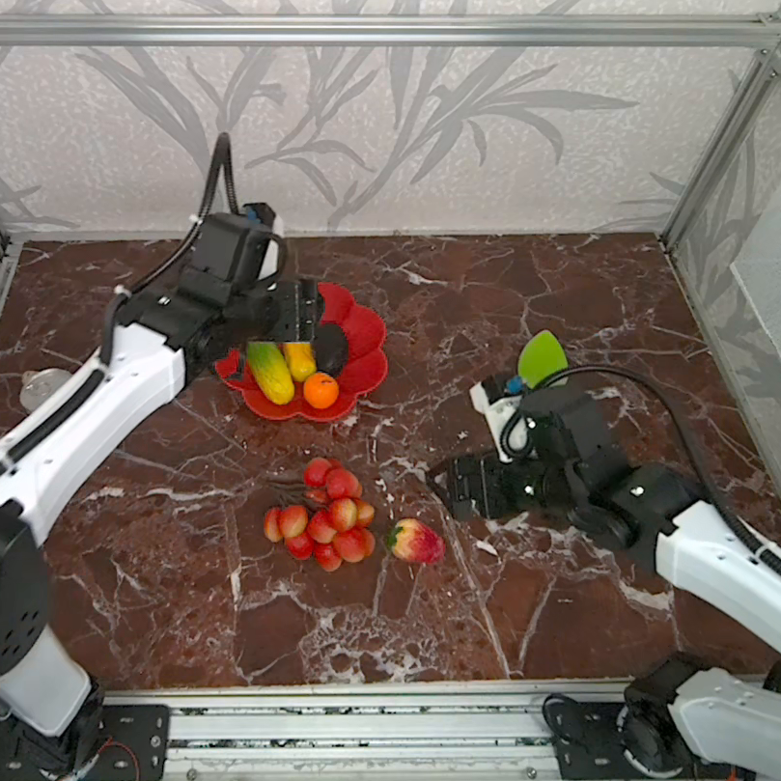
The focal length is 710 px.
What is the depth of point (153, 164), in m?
1.169
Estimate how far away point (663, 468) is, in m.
0.608
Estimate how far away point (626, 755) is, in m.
0.738
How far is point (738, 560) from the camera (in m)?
0.521
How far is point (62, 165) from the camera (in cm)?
116.3
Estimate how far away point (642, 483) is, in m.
0.599
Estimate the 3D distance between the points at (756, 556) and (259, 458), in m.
0.604
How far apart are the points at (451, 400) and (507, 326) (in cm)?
17.0
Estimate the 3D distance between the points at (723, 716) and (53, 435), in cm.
59.2
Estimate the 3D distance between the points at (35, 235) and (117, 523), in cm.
58.7
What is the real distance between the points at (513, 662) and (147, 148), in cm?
88.2
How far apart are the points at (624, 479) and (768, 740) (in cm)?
21.7
